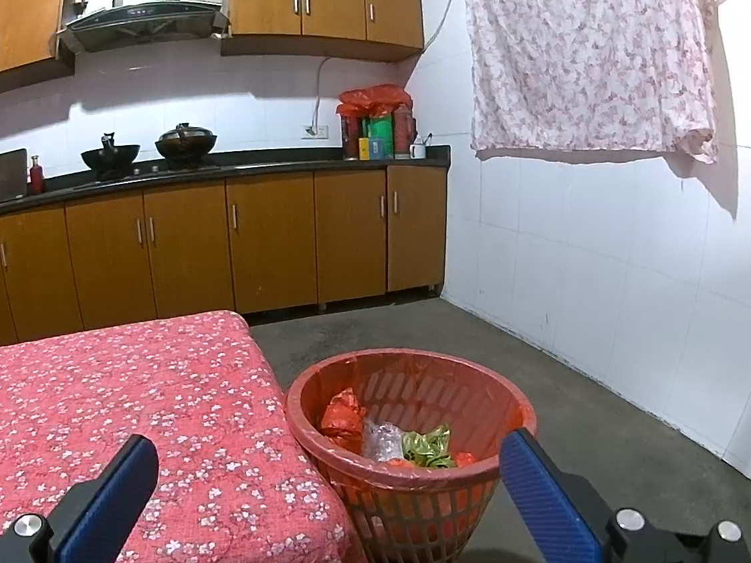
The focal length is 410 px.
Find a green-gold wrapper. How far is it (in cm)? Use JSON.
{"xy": [428, 448], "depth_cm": 46.1}
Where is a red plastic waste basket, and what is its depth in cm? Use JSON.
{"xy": [412, 511], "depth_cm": 34.8}
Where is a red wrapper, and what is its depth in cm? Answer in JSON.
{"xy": [342, 411], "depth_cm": 48.8}
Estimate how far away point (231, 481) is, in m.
0.33
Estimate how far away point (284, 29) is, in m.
1.73
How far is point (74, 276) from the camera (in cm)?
160.9
